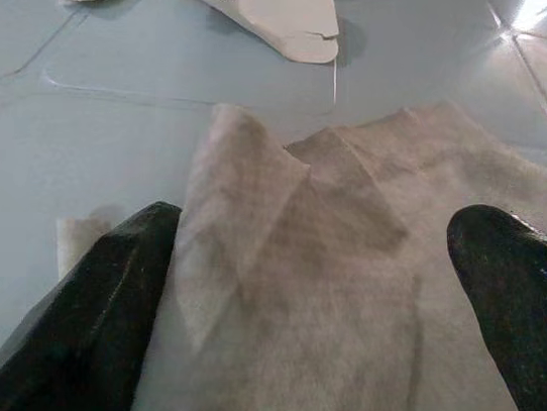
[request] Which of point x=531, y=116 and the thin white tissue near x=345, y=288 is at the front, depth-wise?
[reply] thin white tissue near x=345, y=288
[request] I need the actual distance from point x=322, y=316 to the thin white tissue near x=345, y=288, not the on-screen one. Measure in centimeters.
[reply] 1.2
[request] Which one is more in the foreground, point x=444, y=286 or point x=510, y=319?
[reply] point x=510, y=319
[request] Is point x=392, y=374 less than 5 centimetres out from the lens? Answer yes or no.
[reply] no
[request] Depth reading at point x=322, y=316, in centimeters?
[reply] 9.4
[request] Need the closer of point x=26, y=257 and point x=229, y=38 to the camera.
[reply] point x=26, y=257
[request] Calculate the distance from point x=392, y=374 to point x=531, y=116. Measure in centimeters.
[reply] 14.4
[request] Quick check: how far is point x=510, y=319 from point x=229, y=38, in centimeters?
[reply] 14.9
